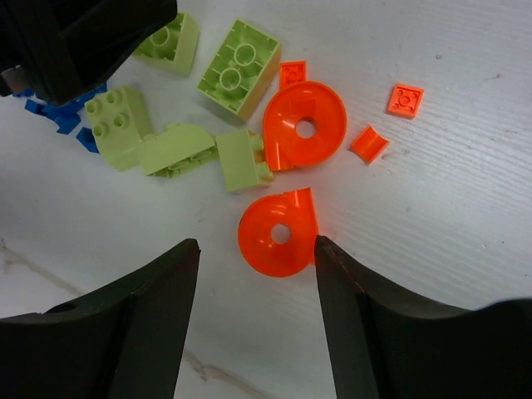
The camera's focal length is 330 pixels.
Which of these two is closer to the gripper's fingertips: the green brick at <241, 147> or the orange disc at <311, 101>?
The green brick.
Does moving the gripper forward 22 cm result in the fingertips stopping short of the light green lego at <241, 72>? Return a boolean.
False
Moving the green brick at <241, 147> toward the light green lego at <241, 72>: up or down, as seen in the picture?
Up.
